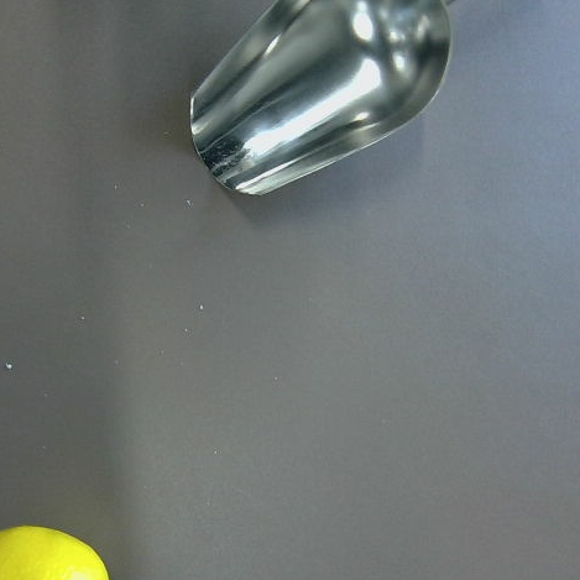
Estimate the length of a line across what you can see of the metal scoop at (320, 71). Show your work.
True size ≈ 14.8 cm
Edges: (192, 133), (446, 12)
Size in pixels = √((446 - 192)² + (133 - 12)²) = 281 px
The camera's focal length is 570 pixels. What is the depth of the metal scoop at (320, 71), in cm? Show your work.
Depth = focal length · true size / size in pixels = 570 · 14.8 / 281 = 30.0 cm
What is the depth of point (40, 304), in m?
0.34
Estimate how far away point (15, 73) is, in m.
0.34
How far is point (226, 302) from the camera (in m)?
0.34
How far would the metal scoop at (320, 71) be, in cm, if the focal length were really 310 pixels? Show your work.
Depth = focal length · true size / size in pixels = 310 · 14.8 / 281 = 16.3 cm
